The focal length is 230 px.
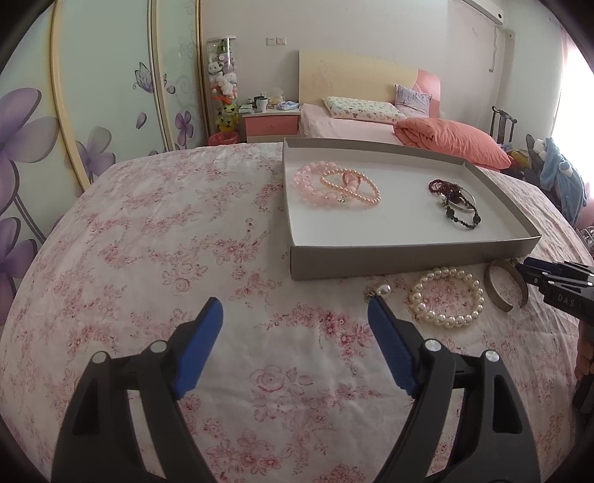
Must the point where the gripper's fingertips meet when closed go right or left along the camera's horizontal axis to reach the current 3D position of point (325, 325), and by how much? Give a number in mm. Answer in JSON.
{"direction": "right", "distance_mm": 20}

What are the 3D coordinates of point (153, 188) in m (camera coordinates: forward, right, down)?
(0.264, -0.196, -0.074)

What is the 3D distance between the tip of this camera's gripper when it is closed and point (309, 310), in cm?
2.4

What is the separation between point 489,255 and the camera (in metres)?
0.17

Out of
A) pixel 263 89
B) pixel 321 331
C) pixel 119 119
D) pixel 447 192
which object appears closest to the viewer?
pixel 321 331

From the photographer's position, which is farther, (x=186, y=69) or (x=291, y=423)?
(x=186, y=69)

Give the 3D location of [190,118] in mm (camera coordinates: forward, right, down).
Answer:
(1493, -846, -996)

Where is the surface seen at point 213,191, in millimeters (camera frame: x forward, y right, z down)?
(251, -97, -60)

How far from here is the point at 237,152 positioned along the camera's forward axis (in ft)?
1.11

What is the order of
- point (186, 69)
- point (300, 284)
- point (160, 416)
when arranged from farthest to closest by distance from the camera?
point (186, 69) → point (300, 284) → point (160, 416)

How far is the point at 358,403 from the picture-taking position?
10.4 centimetres

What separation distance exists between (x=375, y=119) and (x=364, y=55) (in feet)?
2.50

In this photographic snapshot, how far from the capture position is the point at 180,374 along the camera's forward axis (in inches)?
2.42

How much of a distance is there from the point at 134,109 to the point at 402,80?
7.336 feet

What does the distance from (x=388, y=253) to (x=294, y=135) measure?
6.080ft

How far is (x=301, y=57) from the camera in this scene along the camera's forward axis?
1.51m

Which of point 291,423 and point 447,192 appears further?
point 447,192

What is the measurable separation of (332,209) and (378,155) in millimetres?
152

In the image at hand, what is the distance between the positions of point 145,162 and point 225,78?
1.71 meters

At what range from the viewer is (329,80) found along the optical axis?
1.67 metres

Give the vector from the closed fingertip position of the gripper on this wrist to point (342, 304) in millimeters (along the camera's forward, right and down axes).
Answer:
(24, 33, 8)

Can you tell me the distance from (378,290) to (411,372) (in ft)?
0.30

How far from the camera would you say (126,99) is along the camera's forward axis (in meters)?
0.71

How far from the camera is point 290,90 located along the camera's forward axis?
178.5cm

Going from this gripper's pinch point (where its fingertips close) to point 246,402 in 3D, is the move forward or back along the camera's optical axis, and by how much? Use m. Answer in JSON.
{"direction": "back", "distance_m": 0.027}

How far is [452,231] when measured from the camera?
21.1 cm

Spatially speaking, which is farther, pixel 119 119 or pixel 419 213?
pixel 119 119
